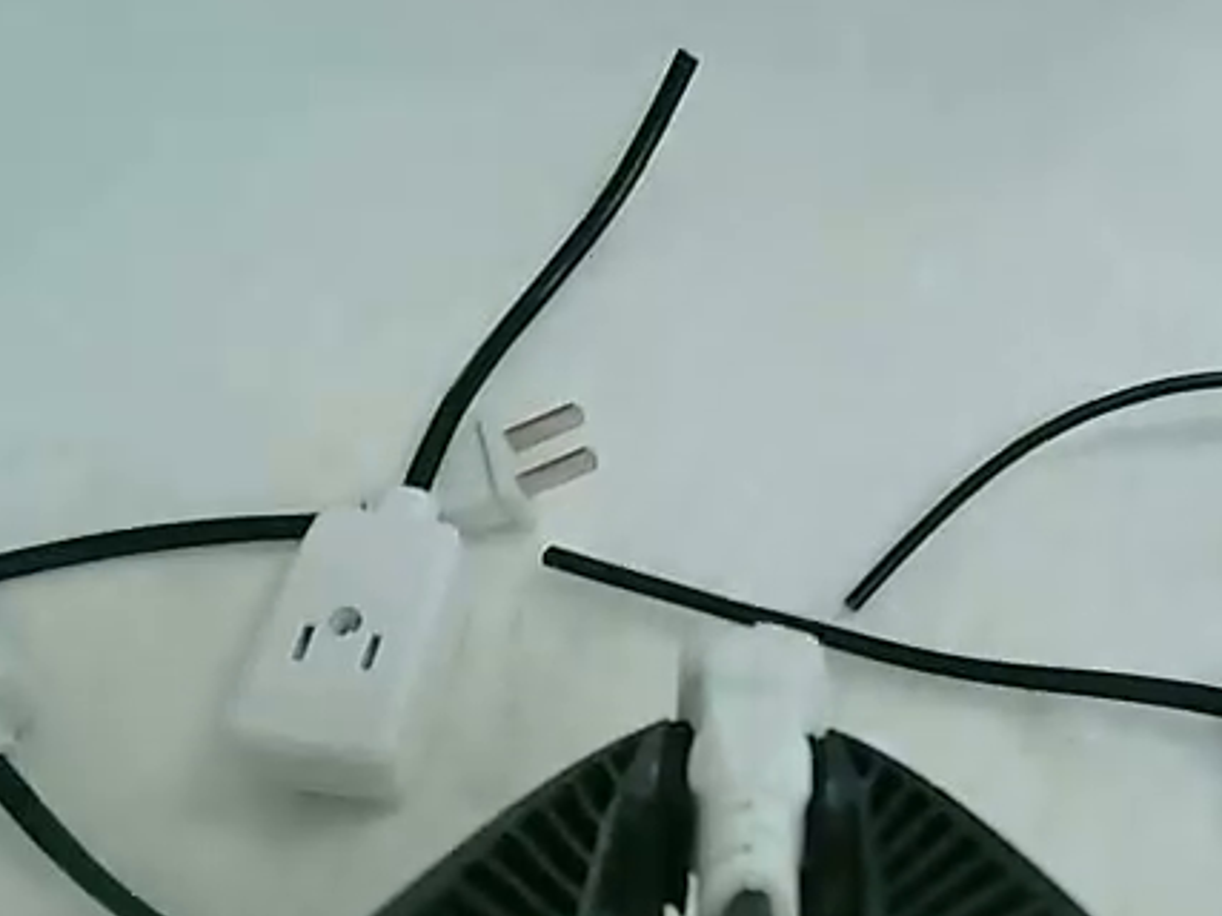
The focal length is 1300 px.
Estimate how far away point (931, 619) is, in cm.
24.4
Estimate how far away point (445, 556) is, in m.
0.237
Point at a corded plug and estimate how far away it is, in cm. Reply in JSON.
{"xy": [502, 468], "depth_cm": 26.3}
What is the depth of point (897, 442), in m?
0.264
